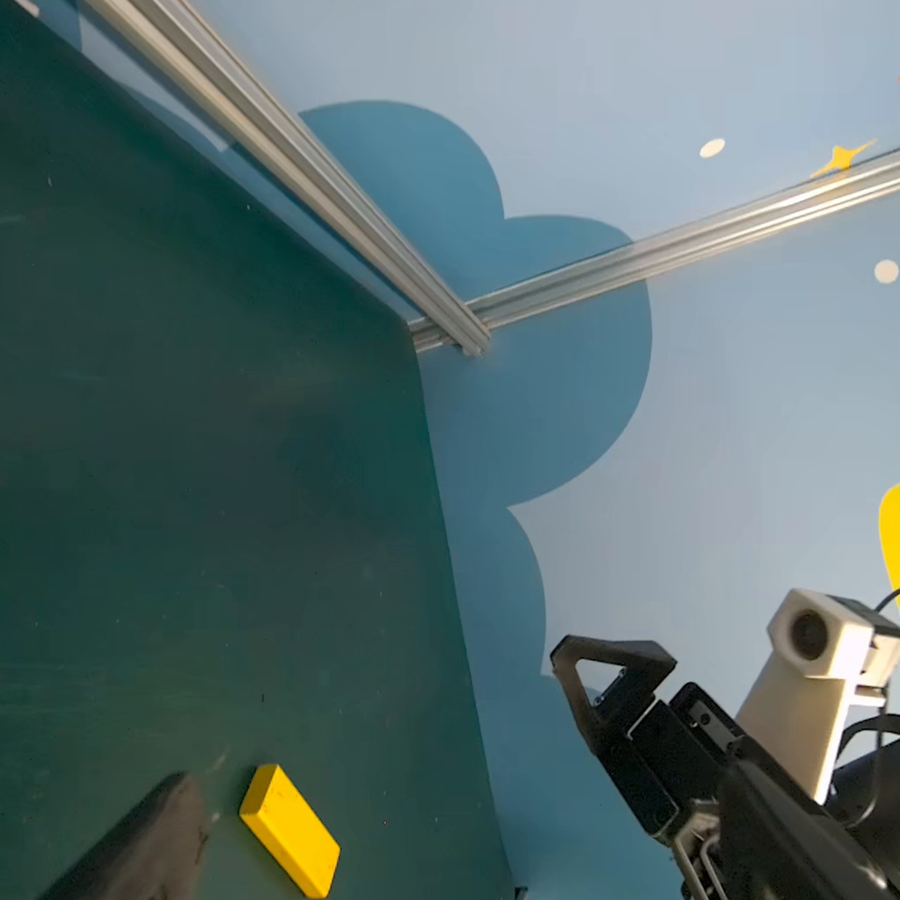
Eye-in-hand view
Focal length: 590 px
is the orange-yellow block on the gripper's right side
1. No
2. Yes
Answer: 1
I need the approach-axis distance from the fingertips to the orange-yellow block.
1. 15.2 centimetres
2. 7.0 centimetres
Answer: 1
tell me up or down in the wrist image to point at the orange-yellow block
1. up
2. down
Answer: 2
